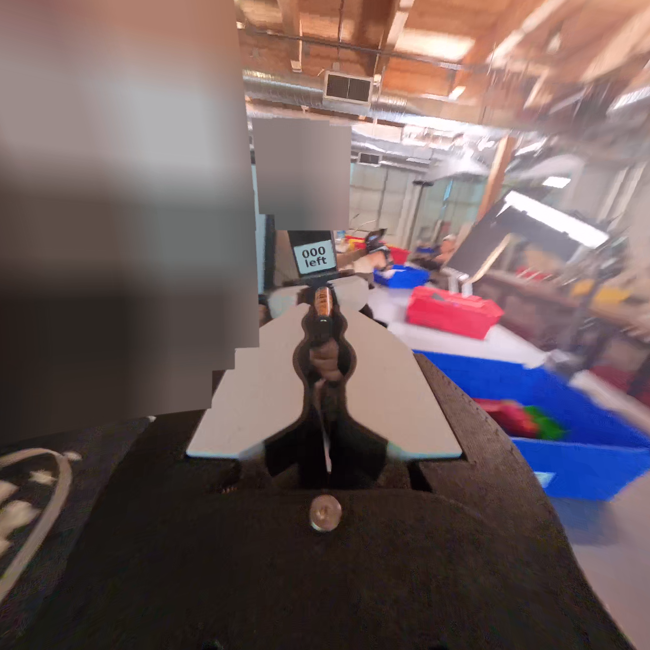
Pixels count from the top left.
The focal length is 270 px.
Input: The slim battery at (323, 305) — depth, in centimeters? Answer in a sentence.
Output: The slim battery at (323, 305) appears at a camera distance of 14.3 cm.
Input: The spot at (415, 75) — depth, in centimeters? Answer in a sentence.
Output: The spot at (415, 75) appears at a camera distance of 415.5 cm.
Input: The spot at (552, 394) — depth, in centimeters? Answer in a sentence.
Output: The spot at (552, 394) appears at a camera distance of 48.8 cm.
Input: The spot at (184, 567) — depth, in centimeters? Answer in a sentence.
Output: The spot at (184, 567) appears at a camera distance of 4.3 cm.
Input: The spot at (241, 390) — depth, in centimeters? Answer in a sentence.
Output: The spot at (241, 390) appears at a camera distance of 8.0 cm.
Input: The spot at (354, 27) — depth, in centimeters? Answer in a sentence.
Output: The spot at (354, 27) appears at a camera distance of 358.9 cm.
